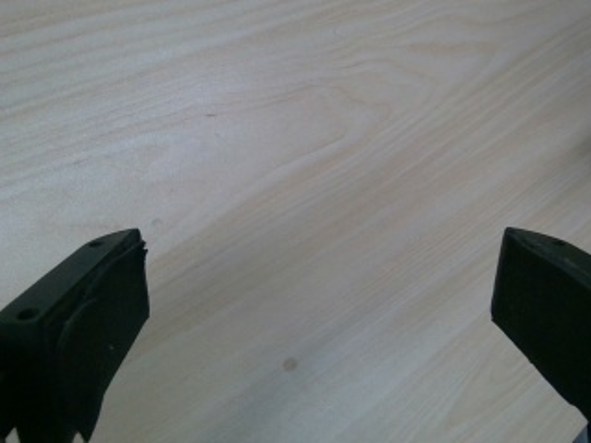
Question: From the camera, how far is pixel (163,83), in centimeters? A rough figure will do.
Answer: 16 centimeters

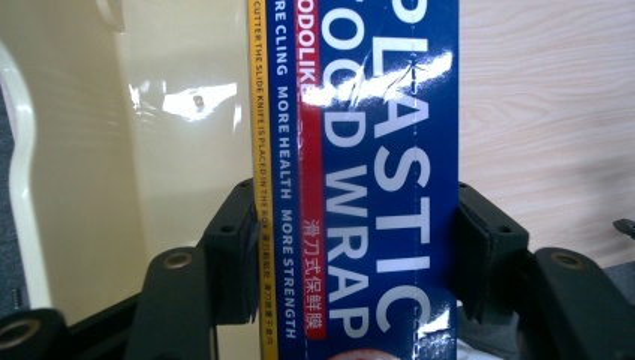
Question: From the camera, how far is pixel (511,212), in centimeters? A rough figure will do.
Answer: 44 centimeters

